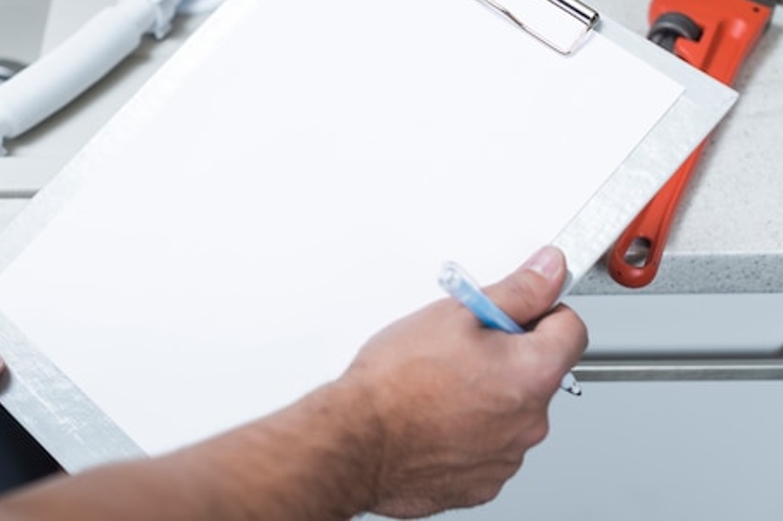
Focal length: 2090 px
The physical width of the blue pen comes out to 0.01 meters.
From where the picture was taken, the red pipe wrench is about 1.30 meters away.
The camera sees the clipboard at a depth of 1.12 meters.
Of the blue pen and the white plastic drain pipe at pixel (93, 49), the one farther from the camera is the white plastic drain pipe.
